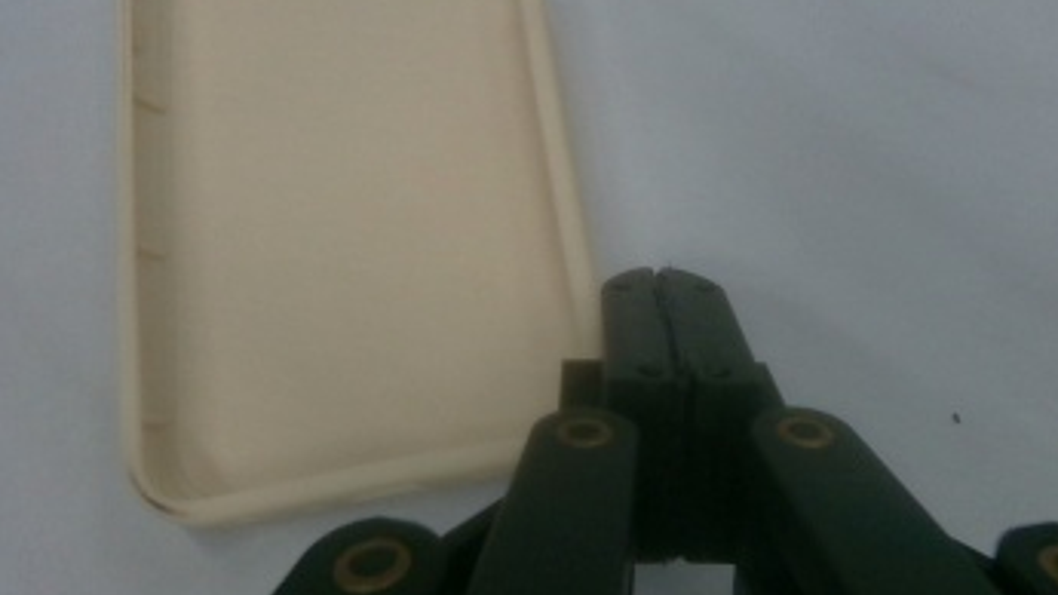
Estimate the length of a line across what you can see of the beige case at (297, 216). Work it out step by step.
True span ≈ 8.7 cm
Endpoints: (124, 216), (578, 216)
Span in the image = 578 - 124 = 454 px
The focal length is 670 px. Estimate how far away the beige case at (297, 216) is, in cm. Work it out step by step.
Depth = focal length · true span / span in the image = 670 · 8.7 / 454 = 12.8 cm
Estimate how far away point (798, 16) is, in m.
0.132
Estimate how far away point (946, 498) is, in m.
0.106
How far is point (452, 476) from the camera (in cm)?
10.4
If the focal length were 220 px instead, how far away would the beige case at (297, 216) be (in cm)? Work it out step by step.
Depth = focal length · true span / span in the image = 220 · 8.7 / 454 = 4.2 cm
